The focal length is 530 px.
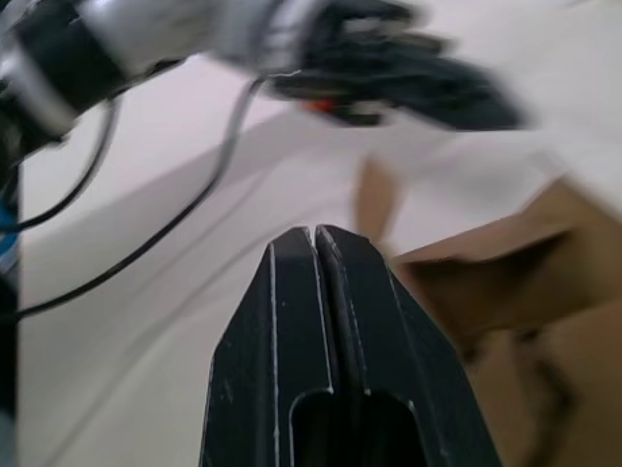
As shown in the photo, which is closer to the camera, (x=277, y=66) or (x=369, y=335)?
(x=369, y=335)

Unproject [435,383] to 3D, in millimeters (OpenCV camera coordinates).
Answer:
(15, 18, 64)

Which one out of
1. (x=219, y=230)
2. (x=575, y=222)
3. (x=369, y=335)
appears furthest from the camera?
(x=219, y=230)

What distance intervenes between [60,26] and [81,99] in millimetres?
37

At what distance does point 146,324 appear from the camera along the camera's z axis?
279mm

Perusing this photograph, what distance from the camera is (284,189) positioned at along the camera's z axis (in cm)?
32.9

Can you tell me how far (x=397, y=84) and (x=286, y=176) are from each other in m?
0.113

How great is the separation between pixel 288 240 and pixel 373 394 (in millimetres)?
31

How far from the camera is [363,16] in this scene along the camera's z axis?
0.243 metres

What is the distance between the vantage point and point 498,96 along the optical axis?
23.6 centimetres

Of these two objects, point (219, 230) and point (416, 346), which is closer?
point (416, 346)

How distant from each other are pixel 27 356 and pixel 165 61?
181 mm

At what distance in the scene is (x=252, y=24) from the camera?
0.256m

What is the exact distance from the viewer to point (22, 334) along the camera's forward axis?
0.302 metres

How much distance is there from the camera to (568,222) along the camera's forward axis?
0.194 metres

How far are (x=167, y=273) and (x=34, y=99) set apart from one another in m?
0.117

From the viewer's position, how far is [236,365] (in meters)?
0.065

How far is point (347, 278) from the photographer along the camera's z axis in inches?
2.95

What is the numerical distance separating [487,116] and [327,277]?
18.9 centimetres

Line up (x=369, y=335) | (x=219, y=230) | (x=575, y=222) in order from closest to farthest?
(x=369, y=335)
(x=575, y=222)
(x=219, y=230)

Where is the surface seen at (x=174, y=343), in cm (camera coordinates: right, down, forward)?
(-6.8, 5.5, 26.4)

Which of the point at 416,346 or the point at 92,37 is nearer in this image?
the point at 416,346

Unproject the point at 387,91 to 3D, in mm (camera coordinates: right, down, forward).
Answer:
(36, -67, 248)
